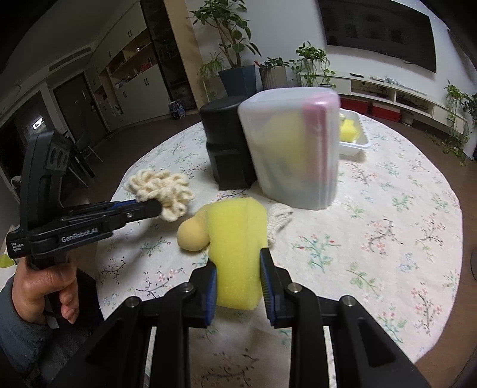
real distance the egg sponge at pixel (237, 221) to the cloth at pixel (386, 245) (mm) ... 168
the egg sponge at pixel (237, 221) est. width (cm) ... 2.9
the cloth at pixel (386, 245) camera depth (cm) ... 14.5
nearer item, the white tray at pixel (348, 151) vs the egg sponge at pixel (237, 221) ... egg sponge
